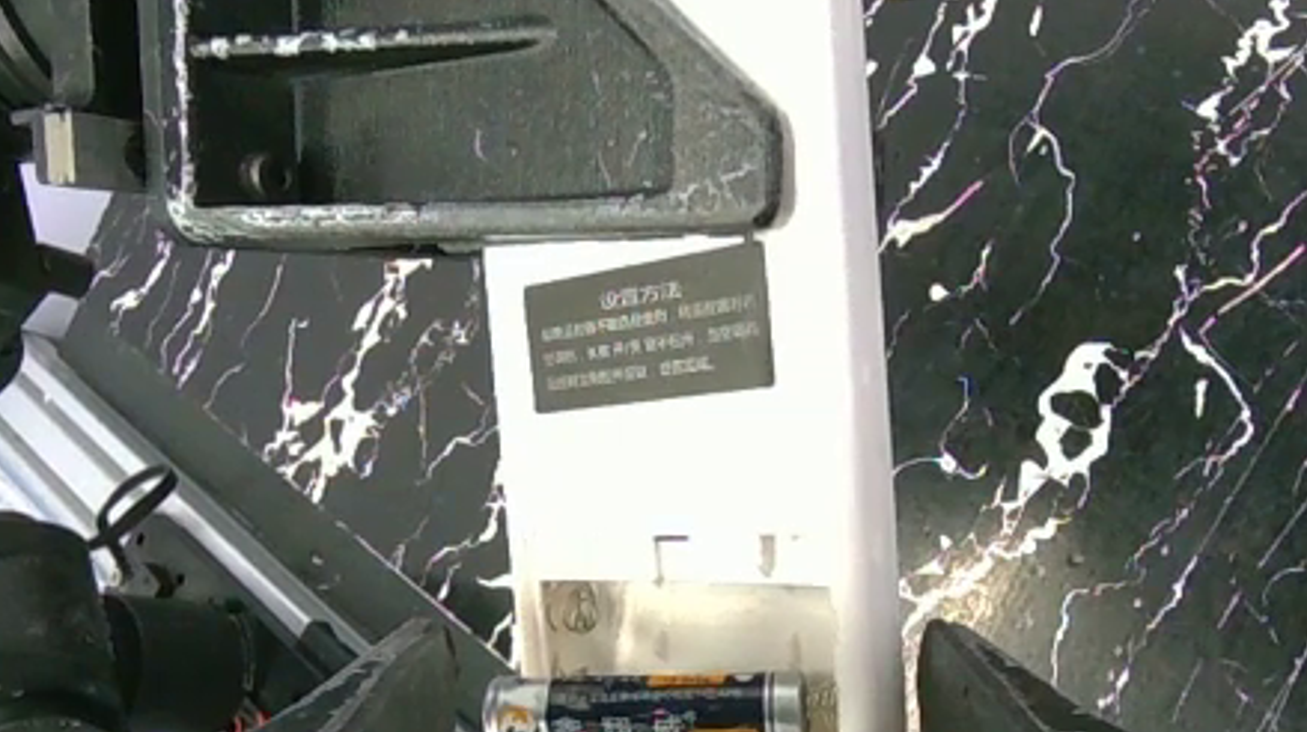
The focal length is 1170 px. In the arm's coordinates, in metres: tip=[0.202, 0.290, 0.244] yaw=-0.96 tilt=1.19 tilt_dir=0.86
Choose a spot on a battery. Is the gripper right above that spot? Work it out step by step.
Battery: at (623, 712)
Going straight down, the gripper lands at: (691, 655)
Error right in the picture ≈ -0.007 m
Error up in the picture ≈ -0.007 m
Picture right, in the arm's axes = (cos(yaw), sin(yaw)) = (cos(-0.96), sin(-0.96)) = (0.574, -0.819)
Picture up, in the arm's axes = (-sin(yaw), cos(yaw)) = (0.819, 0.574)
Move = error right × picture right + error up × picture up = -0.007 × (0.574, -0.819) + (-0.007) × (0.819, 0.574) = (-0.010, 0.002) m
Goal = tip + move = (0.202, 0.290) + (-0.010, 0.002) = (0.192, 0.292) m
Length of the move = √((-0.010)² + 0.002²) = 0.010 m
Lined up (within 0.02 m)? 0.010 < 0.02, so yes
